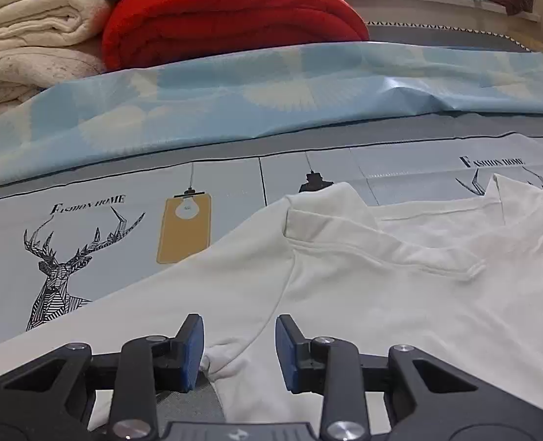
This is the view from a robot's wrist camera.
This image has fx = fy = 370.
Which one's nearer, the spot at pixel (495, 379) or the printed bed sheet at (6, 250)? That would be the spot at pixel (495, 379).
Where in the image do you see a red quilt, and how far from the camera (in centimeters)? (231, 14), 65.2 centimeters
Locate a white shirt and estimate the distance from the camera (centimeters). (423, 314), 31.8 centimeters
